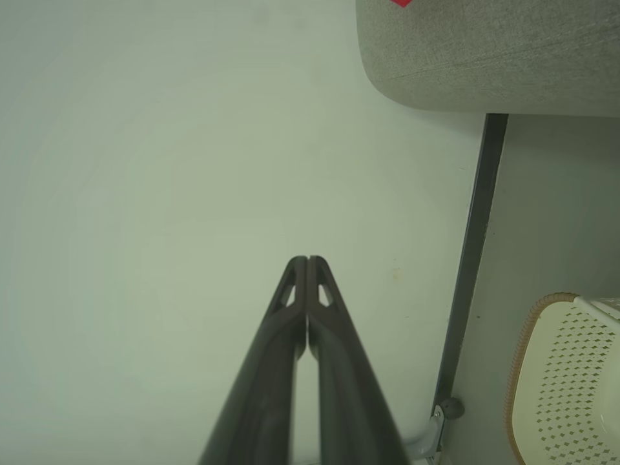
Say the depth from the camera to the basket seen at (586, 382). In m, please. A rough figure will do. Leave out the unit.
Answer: 0.44
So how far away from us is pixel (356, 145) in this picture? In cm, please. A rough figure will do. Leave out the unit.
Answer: 60
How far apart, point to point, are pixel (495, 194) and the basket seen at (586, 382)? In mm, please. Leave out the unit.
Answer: 380
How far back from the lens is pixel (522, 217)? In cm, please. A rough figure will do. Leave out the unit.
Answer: 60
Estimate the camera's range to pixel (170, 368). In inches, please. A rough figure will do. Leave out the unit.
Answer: 28
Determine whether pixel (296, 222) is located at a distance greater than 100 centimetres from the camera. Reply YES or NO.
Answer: NO
